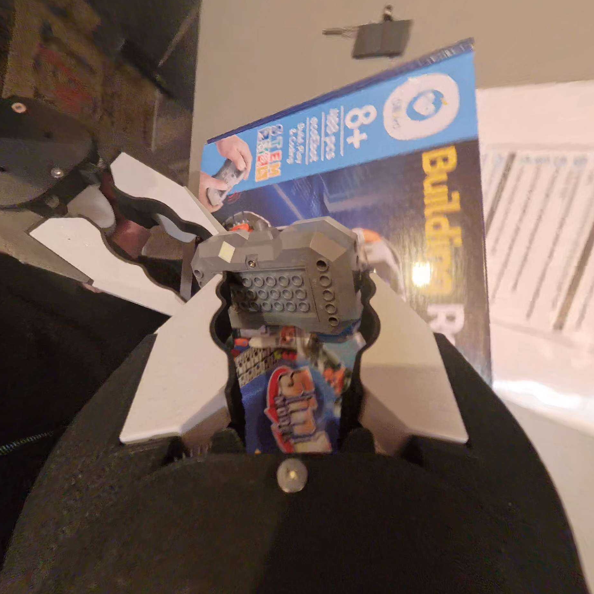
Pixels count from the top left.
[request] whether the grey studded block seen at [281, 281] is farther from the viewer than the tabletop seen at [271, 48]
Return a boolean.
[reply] False
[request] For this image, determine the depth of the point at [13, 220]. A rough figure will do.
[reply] Approximately 14 centimeters
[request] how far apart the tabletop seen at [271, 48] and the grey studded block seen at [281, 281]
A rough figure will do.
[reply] Approximately 34 centimeters
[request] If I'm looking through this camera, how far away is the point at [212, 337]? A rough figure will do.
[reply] Approximately 9 centimeters
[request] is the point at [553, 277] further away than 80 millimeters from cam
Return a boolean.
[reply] True
